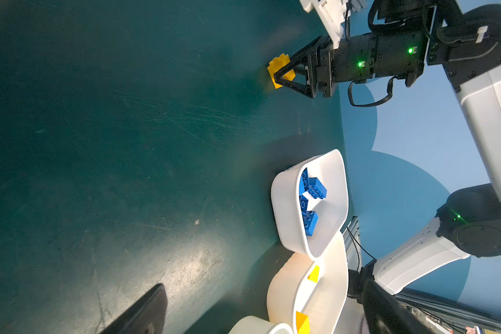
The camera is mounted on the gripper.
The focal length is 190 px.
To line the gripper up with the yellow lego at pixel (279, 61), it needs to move 2.9 centimetres right.
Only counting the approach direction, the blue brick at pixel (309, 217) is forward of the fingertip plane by 25.8 centimetres.
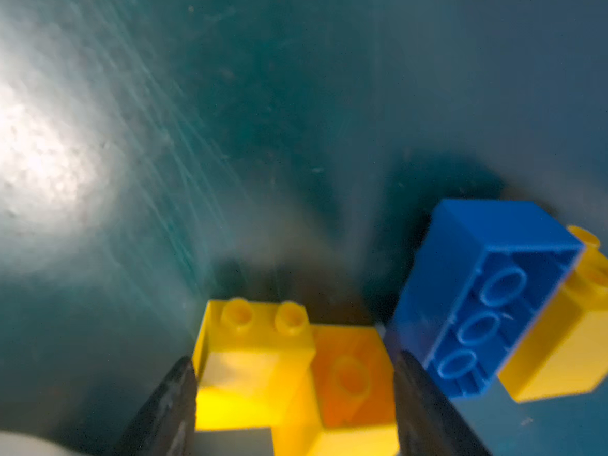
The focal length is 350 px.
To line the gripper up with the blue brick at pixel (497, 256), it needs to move 5.4 centimetres right.
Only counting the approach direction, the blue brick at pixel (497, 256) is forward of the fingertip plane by 0.9 centimetres.
